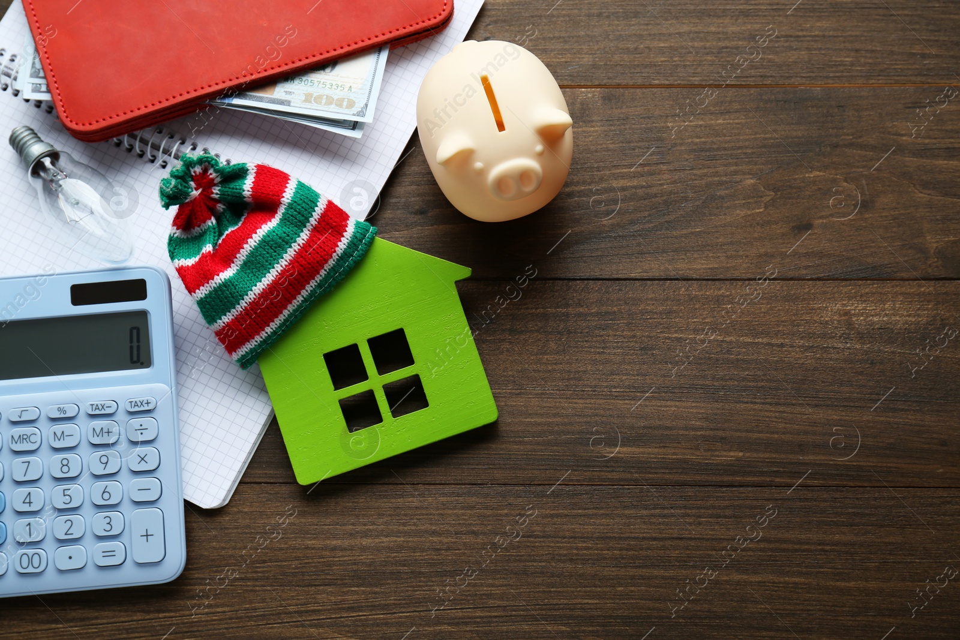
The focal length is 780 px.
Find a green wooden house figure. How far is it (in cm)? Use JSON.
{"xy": [378, 366], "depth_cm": 42.7}
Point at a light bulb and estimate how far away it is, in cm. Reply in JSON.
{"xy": [74, 198], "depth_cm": 41.9}
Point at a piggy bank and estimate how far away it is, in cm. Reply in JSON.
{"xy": [494, 131], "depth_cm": 36.0}
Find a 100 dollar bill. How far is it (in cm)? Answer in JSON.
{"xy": [321, 91], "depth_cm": 42.3}
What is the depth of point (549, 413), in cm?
42.5
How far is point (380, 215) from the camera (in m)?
0.430
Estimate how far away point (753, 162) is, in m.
0.436
